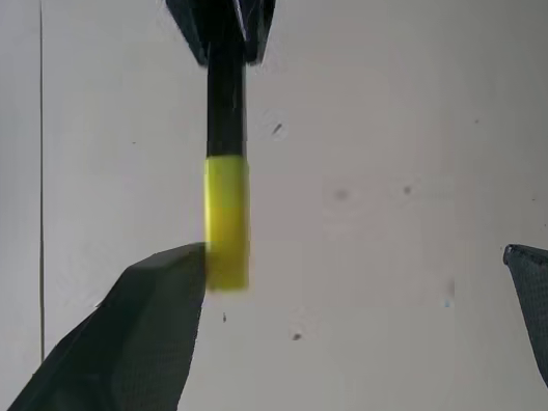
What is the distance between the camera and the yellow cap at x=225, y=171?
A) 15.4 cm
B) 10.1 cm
B
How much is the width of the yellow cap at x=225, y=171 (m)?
0.011 m
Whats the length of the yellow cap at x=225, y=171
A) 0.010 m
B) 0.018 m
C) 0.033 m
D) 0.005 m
C
